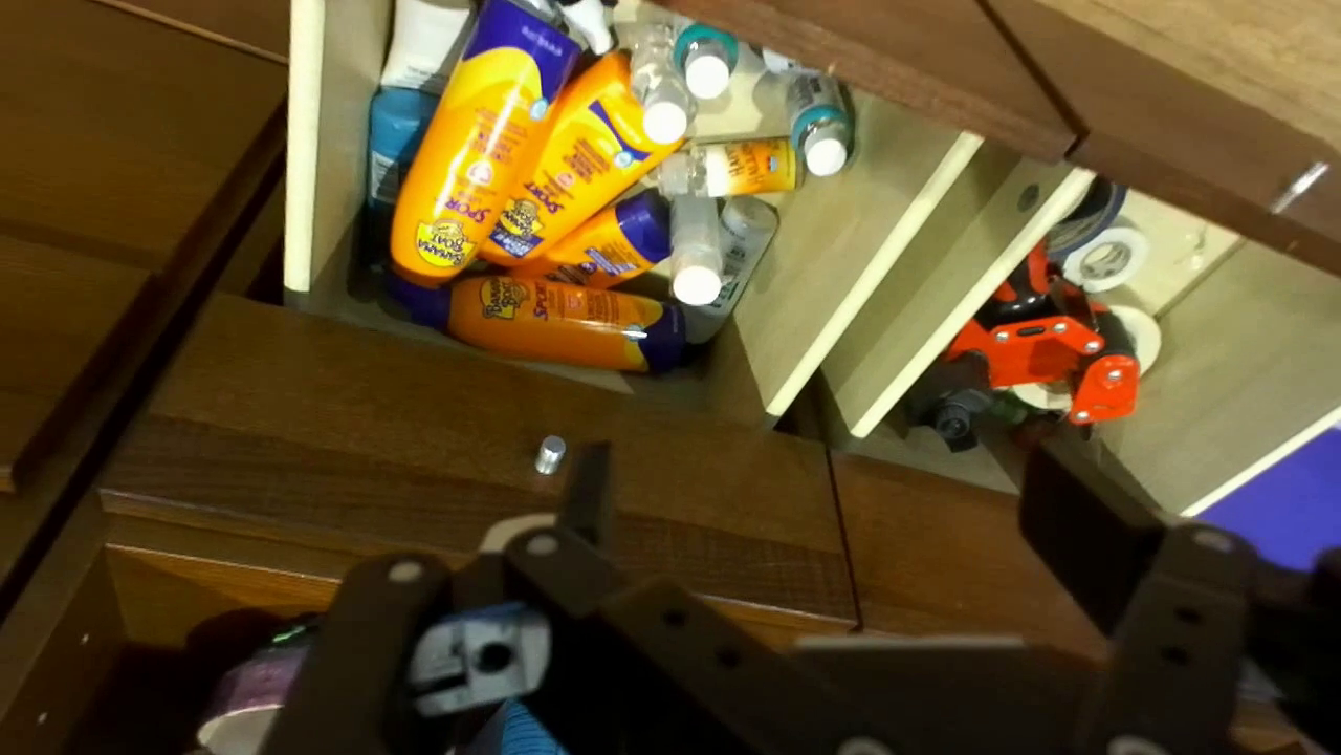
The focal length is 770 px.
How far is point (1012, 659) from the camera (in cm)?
9.4
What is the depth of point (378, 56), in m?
0.44
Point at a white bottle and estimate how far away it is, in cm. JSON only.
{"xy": [747, 213], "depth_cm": 52.9}
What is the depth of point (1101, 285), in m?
0.59
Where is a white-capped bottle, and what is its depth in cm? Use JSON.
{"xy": [817, 108], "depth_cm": 44.8}
